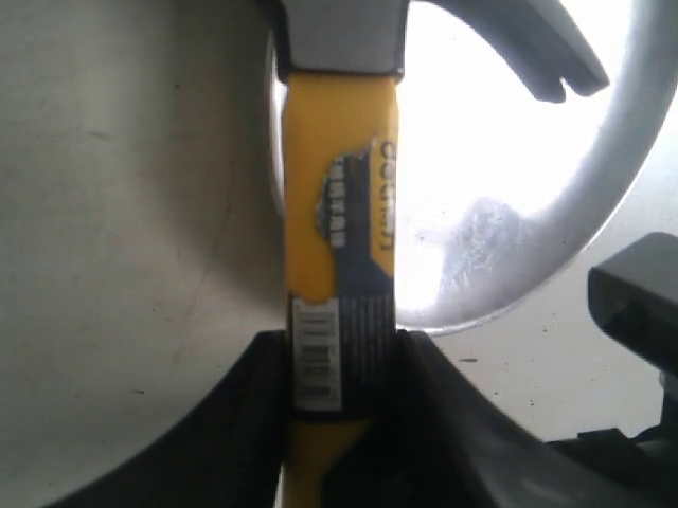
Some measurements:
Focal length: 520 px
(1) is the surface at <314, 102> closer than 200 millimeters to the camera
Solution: Yes.
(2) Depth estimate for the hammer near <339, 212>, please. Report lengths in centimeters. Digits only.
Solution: 9.2
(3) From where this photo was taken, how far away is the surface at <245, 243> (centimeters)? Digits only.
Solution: 16.4
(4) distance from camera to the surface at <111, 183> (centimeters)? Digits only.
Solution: 13.5
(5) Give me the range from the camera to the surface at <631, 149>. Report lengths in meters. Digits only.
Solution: 0.241
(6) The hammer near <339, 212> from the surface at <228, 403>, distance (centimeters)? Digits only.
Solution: 3.7
